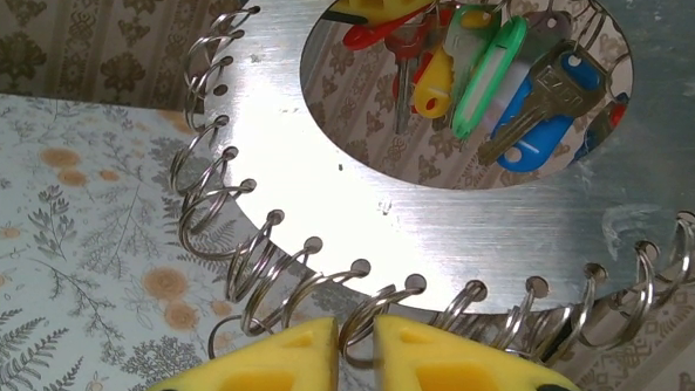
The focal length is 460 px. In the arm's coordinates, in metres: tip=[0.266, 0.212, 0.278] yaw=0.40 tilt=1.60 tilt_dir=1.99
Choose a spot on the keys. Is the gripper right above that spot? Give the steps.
Keys: pixel (556, 84)
Going straight down, the gripper lands at: (357, 336)
Gap right in the image ~ 0.048 m
Gap up in the image ~ 0.078 m
Image right, in the arm's axes = (cos(yaw), sin(yaw)) = (cos(0.40), sin(0.40)) = (0.921, 0.389)
Image up, in the arm's axes = (-sin(yaw), cos(yaw)) = (-0.389, 0.921)
Move = gap right * image right + gap up * image up = 0.048 * (0.921, 0.389) + 0.078 * (-0.389, 0.921) = (0.014, 0.091) m
New position = tip + move = (0.266, 0.212) + (0.014, 0.091) = (0.280, 0.303) m
Distance to move = sqrt(0.014**2 + 0.091**2) = 0.092 m
Lined up (within 0.02 m)? 0.092 >= 0.02, so no
